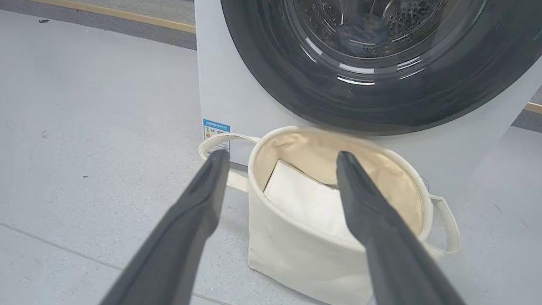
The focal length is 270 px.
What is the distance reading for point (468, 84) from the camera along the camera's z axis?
0.388m

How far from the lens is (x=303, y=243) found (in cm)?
39.0

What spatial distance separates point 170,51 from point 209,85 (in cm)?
83.3

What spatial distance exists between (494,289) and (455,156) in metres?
0.299

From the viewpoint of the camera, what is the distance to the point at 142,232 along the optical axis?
23.03 inches

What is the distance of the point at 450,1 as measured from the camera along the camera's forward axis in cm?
35.7

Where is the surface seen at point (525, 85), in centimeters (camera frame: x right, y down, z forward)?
(41.5, -10.7, 39.3)

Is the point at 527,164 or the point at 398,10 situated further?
the point at 527,164

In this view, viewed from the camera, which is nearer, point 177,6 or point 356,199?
point 356,199

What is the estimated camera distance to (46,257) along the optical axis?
532mm

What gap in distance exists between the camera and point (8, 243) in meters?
0.545

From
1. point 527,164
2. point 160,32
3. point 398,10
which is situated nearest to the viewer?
point 398,10

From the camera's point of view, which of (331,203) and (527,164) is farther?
(527,164)

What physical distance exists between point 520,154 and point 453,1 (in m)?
0.878

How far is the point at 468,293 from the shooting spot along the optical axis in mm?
525

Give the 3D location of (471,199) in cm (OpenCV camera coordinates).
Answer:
(56.1, 13.6, 72.3)

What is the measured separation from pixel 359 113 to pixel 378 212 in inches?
16.92

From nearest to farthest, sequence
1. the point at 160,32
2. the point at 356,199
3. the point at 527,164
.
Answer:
the point at 356,199 → the point at 527,164 → the point at 160,32

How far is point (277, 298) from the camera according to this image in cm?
50.5

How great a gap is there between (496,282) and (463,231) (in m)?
0.124

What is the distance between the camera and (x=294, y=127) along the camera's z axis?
0.545m

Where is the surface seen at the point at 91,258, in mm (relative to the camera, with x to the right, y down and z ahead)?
(-334, 199, 538)

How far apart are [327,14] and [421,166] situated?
1.207 feet
